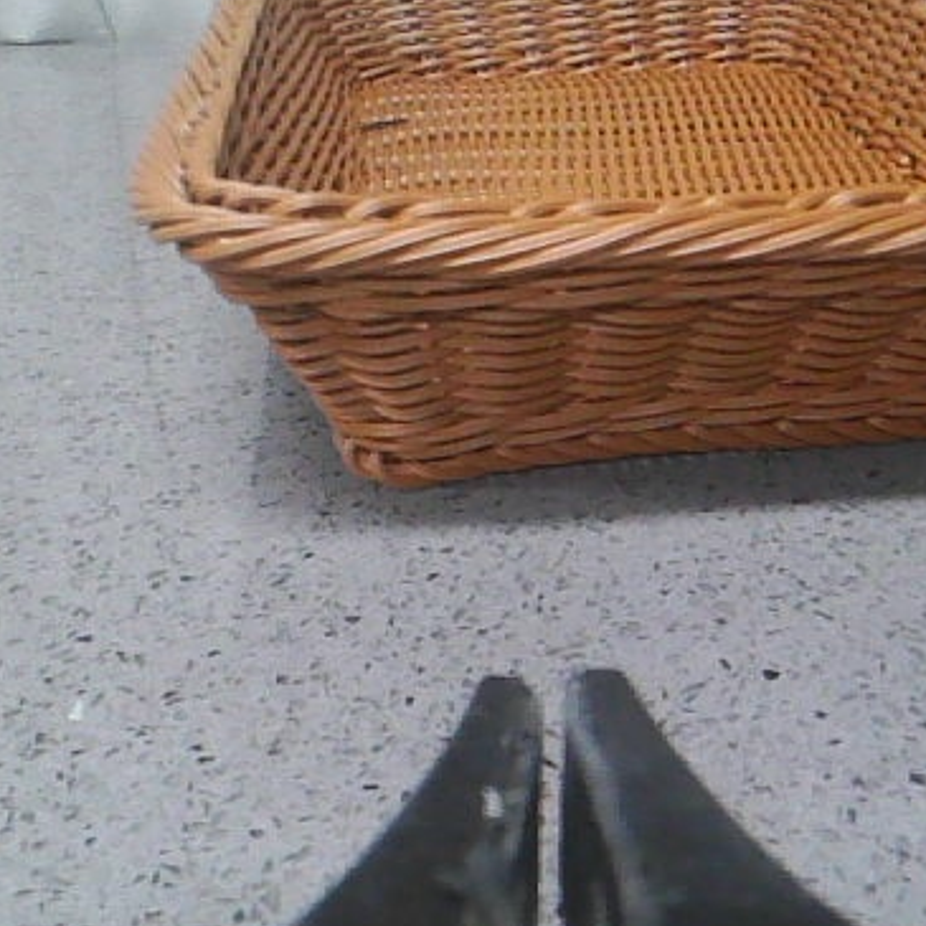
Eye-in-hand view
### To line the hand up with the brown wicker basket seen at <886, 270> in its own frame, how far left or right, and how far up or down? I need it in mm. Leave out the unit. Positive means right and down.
[61, -27]

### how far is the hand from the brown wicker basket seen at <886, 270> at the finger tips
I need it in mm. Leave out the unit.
135

